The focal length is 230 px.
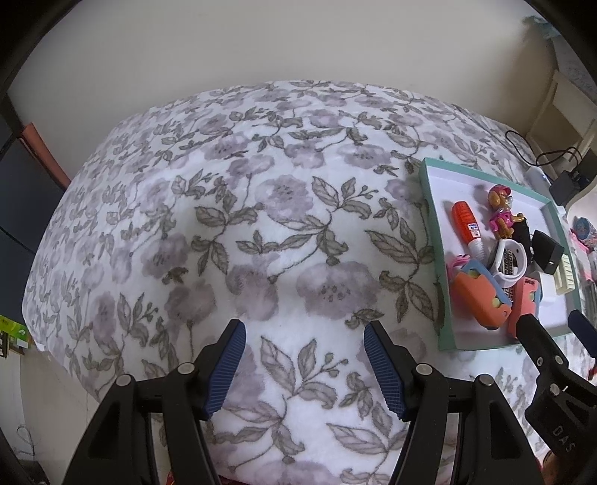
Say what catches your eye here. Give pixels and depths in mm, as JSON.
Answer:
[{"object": "flowered blanket", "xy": [231, 209], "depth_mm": 261}]

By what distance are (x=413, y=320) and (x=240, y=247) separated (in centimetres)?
19.1

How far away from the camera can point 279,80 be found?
16.56 inches

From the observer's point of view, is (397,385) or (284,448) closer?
(397,385)

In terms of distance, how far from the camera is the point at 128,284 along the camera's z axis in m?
0.229

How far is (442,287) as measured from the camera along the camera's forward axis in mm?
185

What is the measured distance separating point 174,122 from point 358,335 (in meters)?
0.549

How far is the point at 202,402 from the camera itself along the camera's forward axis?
6.1 cm

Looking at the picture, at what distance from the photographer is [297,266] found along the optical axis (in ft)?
0.740

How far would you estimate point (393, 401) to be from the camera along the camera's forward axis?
0.071 m

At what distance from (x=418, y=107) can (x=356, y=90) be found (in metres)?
0.135

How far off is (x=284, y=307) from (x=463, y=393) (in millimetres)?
168

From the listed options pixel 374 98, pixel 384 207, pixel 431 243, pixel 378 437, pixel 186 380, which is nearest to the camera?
pixel 186 380

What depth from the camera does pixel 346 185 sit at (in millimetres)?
264

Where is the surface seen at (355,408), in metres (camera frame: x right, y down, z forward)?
(0.046, 0.126, 0.166)

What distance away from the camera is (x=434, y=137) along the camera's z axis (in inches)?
11.84

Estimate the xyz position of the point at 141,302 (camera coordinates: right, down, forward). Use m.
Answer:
(-0.190, 0.046, 0.219)

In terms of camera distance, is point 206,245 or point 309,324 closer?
point 309,324
